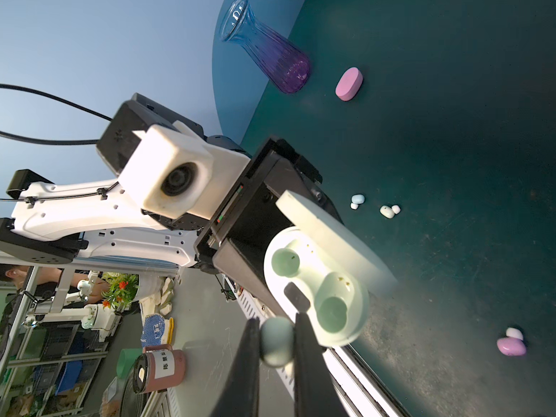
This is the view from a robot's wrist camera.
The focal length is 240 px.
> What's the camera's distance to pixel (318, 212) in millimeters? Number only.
102
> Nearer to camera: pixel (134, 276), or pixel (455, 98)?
pixel (455, 98)
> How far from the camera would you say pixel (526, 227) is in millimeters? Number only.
285
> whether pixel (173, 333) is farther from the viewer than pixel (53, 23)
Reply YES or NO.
YES
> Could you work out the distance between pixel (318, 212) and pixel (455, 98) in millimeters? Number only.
390
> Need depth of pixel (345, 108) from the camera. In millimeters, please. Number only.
507
